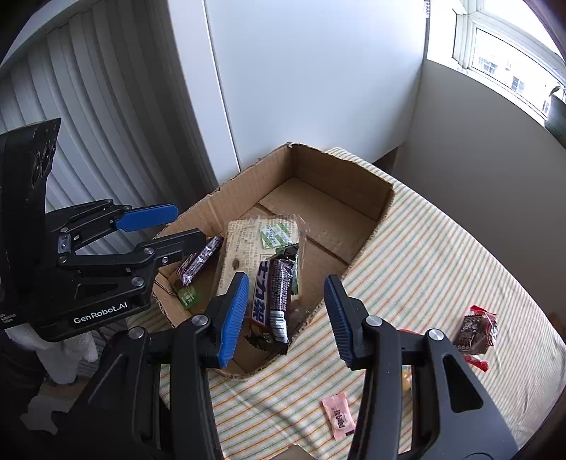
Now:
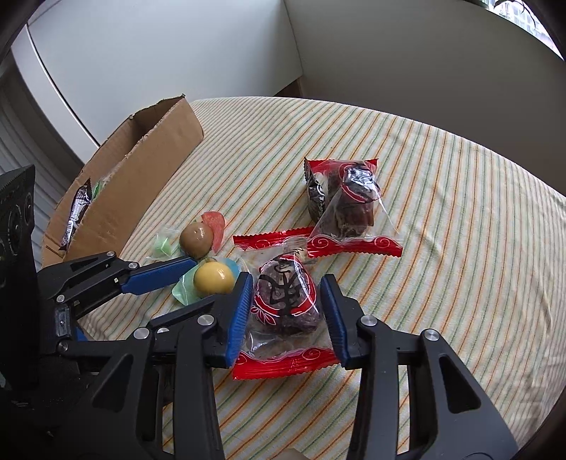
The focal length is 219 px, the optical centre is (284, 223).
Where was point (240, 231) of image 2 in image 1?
hidden
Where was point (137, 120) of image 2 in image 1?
[294, 152]
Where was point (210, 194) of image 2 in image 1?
[404, 302]
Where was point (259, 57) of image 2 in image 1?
[388, 117]
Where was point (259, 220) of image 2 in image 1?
hidden
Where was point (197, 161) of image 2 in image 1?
[381, 254]
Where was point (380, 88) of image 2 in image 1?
[467, 185]
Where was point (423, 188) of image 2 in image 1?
[504, 329]
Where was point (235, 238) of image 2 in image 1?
hidden
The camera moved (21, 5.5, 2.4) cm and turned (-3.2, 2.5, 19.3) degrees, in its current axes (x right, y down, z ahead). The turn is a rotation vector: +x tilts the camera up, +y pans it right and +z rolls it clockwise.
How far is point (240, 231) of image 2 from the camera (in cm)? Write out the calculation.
Match in image 1: hidden, so can't triangulate
Estimated depth ≈ 16.1 cm
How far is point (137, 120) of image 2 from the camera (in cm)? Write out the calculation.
Match in image 1: (294, 152)
Lens distortion: too large to triangulate
Estimated depth ≈ 27.5 cm
